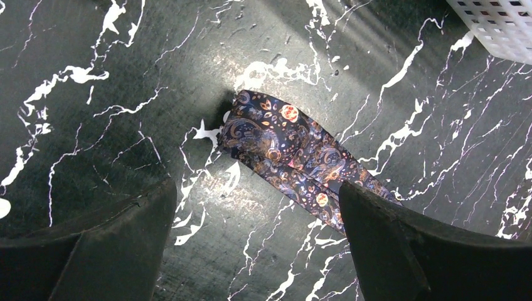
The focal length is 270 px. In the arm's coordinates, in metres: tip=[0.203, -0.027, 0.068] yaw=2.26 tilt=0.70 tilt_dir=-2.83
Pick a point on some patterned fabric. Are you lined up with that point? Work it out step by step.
Patterned fabric: at (272, 137)
Spot straight below the gripper: (237, 162)
Offset right in the picture ≈ 0.017 m
Offset up in the picture ≈ 0.021 m
Picture right, in the arm's axes = (cos(yaw), sin(yaw)) = (cos(2.26), sin(2.26)) = (-0.636, 0.772)
Picture up, in the arm's axes = (-sin(yaw), cos(yaw)) = (-0.772, -0.636)
Move = offset right * picture right + offset up * picture up = 0.017 * (-0.636, 0.772) + 0.021 * (-0.772, -0.636) = (-0.027, 0.000) m
Goal = tip + move = (0.203, -0.027) + (-0.027, 0.000) = (0.176, -0.027) m
Distance to move = sqrt((-0.027)^2 + 0.000^2) = 0.027 m
Lined up (within 0.02 m)? 0.027 >= 0.02, so no
